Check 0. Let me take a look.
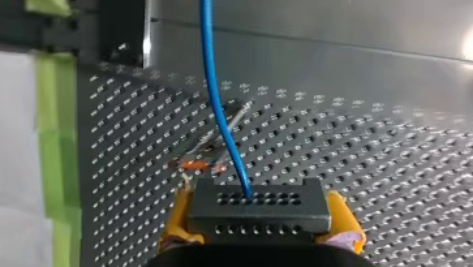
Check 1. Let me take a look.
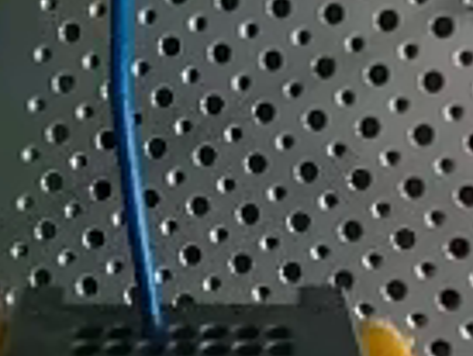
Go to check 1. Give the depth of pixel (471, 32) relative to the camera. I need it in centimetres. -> 39.1 cm
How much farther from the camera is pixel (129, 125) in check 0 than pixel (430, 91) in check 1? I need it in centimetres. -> 6.3 cm
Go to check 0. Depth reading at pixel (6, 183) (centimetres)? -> 52.6 cm
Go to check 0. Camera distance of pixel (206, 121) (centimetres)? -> 44.4 cm
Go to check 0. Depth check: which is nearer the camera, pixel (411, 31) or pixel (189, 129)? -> pixel (411, 31)
